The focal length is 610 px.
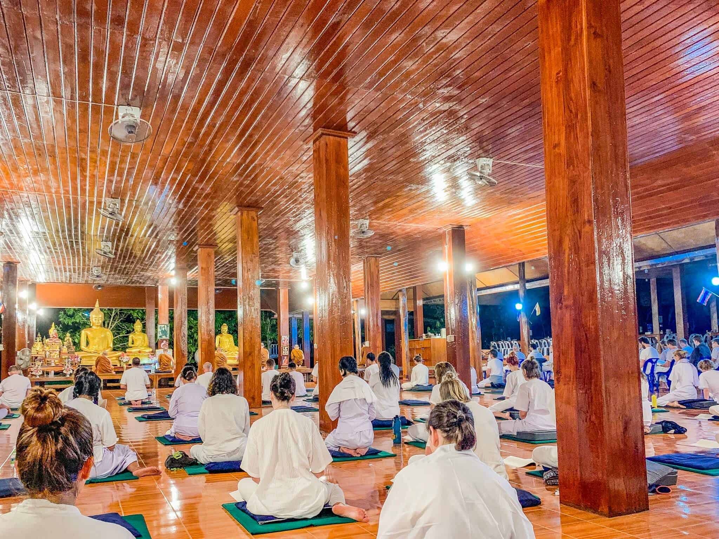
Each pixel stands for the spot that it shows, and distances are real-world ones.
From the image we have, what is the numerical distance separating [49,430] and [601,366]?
3.21 m

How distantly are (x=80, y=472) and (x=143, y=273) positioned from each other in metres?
18.7

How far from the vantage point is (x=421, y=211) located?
1212 cm

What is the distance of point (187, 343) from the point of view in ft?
53.2

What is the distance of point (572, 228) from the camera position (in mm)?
4121

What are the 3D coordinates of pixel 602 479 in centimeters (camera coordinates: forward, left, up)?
(379, -152, -131)

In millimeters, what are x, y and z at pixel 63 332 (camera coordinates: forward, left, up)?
(29125, 14199, -3025)

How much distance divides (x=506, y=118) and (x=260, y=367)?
6184mm

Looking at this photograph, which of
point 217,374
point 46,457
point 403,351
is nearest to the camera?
point 46,457

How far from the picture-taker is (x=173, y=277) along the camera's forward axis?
2028cm

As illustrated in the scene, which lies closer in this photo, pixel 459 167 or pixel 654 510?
pixel 654 510

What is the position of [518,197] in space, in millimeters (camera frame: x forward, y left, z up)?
(11406, -2980, 1356)

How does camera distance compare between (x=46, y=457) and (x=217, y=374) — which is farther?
(x=217, y=374)

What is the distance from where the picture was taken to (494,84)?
6.43 m

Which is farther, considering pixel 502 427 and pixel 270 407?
pixel 270 407

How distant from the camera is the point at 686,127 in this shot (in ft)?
26.4

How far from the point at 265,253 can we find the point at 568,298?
43.3ft

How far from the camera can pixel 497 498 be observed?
2076 mm

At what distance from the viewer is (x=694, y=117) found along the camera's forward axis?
763 centimetres

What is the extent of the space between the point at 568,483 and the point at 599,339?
100 cm

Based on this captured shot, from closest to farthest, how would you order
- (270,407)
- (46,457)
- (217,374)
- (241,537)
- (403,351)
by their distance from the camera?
1. (46,457)
2. (241,537)
3. (217,374)
4. (270,407)
5. (403,351)

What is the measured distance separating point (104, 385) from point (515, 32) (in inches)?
677

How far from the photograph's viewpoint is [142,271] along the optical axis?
19.0 metres
